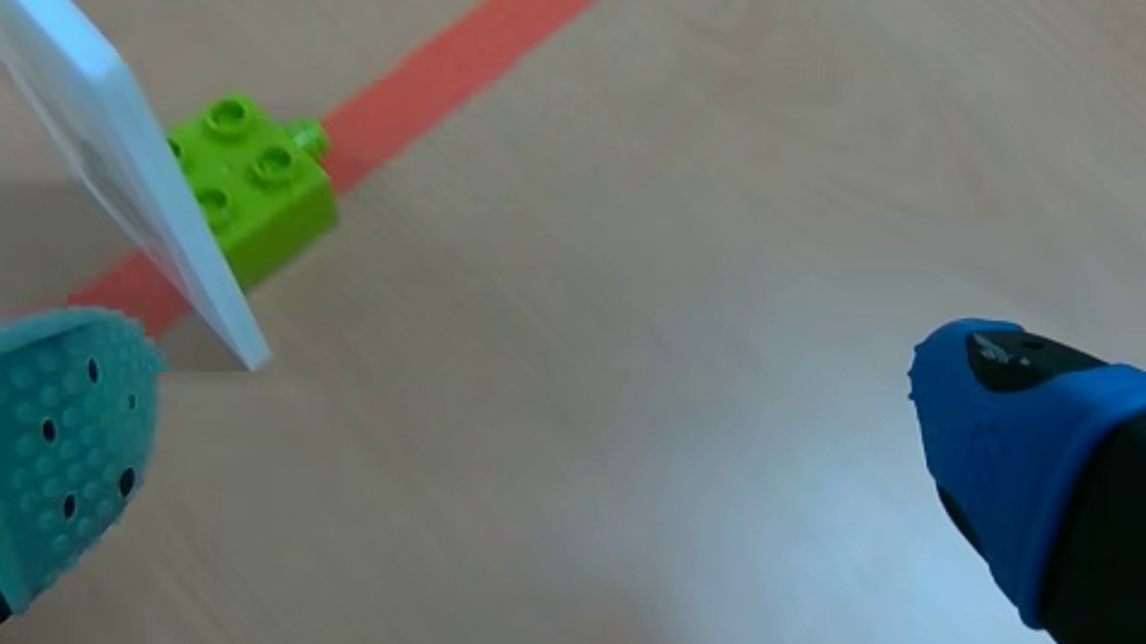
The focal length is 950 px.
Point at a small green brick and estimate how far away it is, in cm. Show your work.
Location: (252, 177)
Edge pixels: (225, 96), (301, 247)
Apparent size = √((301 − 225)² + (247 − 96)²) = 169 px
True size ≈ 3.8 cm
Distance from the camera = focal length × true size ÷ apparent size = 950 × 3.8 ÷ 169 = 21.4 cm
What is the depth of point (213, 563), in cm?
18.8
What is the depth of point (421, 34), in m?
0.24
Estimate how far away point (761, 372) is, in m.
0.22
